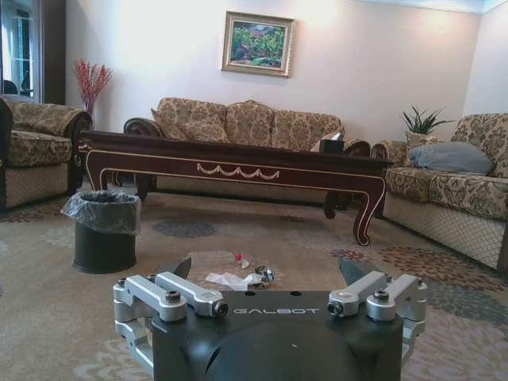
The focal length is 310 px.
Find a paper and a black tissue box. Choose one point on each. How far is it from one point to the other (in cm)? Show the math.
Paper: pixel (228, 279), depth ≈ 113.7 cm
Black tissue box: pixel (327, 146), depth ≈ 187.6 cm
Difference across the image ≈ 81.0 cm
Depth difference = 187.6 − 113.7 = 73.9 cm
Straight-line distance = √(difference across the image² + depth difference²) = √(81.0² + 73.9²) = 109.6 cm
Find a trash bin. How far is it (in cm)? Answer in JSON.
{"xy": [105, 214], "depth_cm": 106.2}
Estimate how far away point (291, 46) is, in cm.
357.3
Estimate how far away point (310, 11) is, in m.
3.542
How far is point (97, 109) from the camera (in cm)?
361.9
